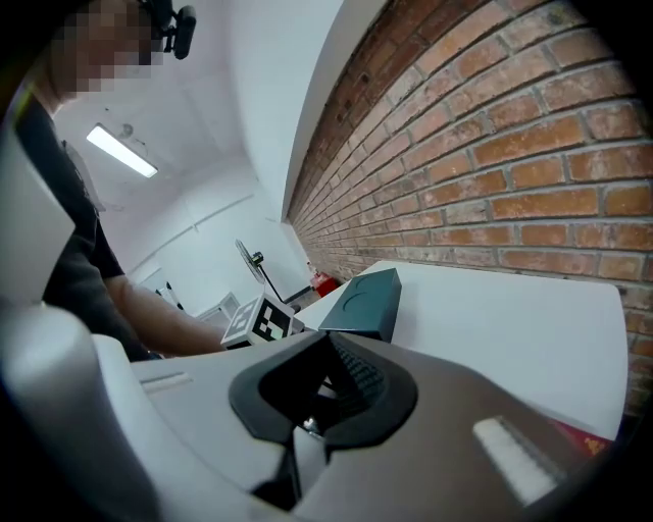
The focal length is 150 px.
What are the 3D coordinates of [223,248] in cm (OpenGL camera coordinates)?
(-187.5, 17.1, -241.9)

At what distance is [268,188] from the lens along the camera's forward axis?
1910 mm

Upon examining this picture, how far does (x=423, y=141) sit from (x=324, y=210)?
2.674 feet

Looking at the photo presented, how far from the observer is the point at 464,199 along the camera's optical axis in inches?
11.11

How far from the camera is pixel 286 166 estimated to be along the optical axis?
33.56 inches

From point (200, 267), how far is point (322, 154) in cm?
286.3

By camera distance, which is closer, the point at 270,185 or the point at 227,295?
the point at 270,185

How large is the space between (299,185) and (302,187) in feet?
0.24

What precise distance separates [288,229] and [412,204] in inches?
98.47

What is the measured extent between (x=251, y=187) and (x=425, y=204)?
295.0 cm

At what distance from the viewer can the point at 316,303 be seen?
0.63 meters

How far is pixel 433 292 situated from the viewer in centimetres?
36.0

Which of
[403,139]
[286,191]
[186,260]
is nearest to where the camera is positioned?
[403,139]

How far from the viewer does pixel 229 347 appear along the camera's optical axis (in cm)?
15.3

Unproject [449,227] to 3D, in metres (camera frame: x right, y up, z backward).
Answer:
(0.329, 0.082, -0.356)

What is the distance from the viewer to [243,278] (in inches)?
101.14

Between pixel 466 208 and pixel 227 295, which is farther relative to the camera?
pixel 227 295

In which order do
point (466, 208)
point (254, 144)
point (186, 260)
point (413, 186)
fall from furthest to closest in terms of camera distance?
point (186, 260), point (254, 144), point (413, 186), point (466, 208)

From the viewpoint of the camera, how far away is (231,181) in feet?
7.76

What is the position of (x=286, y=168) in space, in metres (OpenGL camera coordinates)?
(-0.274, 0.565, -0.875)

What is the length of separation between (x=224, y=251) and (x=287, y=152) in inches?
94.64

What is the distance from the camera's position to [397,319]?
342mm

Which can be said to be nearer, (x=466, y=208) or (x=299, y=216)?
(x=466, y=208)
